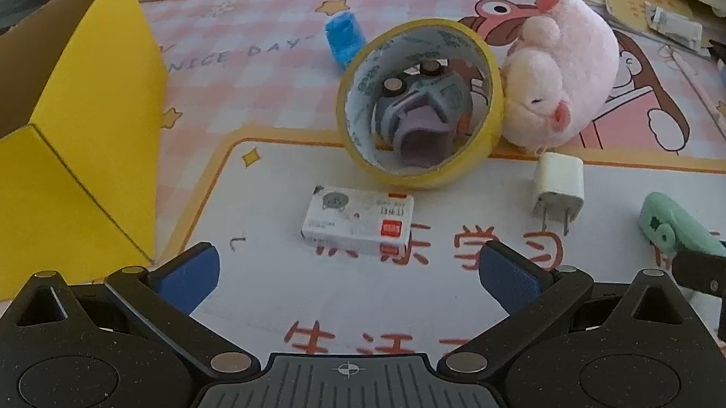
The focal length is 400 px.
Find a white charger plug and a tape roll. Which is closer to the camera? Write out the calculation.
White charger plug: at (559, 179), depth: about 19.2 cm
Tape roll: at (433, 38), depth: about 21.2 cm
Compare the depths: 19.2 < 21.2
Closer to the camera: white charger plug
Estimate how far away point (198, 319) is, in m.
0.188
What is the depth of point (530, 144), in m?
0.218
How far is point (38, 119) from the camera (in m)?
0.130
